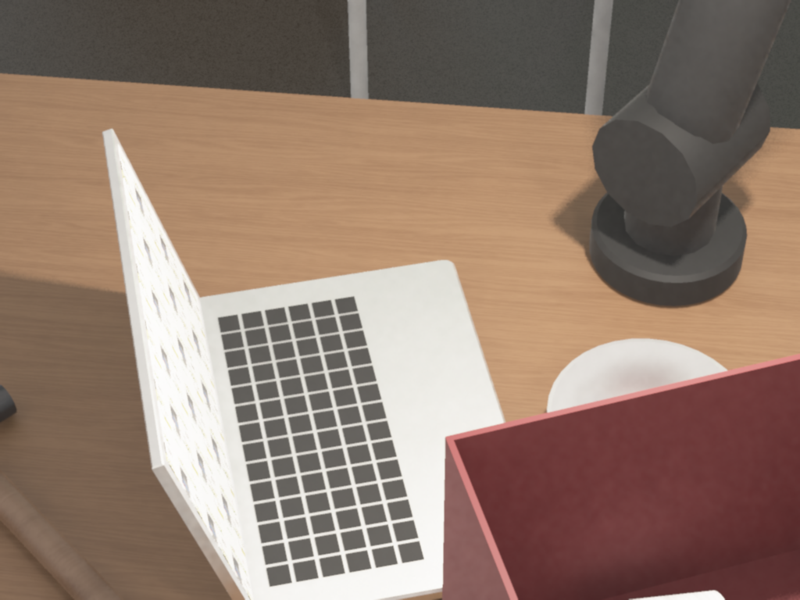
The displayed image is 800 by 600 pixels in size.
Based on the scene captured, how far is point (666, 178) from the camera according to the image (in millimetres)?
1377

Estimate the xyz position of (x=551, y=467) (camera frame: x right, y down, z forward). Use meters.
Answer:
(0.096, 0.106, 1.142)

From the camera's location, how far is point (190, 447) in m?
1.209

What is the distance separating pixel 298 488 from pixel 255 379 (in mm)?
113

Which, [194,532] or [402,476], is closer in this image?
[194,532]

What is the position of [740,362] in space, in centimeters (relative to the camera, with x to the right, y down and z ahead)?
(26.8, 5.0, 142.8)

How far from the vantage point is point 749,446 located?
1189 mm

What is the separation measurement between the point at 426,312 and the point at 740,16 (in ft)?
1.162

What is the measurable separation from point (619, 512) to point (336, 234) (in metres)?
0.432

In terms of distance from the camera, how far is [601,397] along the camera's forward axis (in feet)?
4.532

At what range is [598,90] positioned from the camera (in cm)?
289.2

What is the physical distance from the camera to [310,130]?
162.2 centimetres

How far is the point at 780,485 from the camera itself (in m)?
1.233

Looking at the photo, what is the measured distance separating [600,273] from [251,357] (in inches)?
11.70

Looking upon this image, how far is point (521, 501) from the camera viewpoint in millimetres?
1159

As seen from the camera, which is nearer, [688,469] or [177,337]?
[688,469]

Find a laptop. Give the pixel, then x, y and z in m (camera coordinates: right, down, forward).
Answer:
(302, 414), at (-0.074, 0.087, 1.379)

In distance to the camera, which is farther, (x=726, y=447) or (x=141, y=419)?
(x=141, y=419)
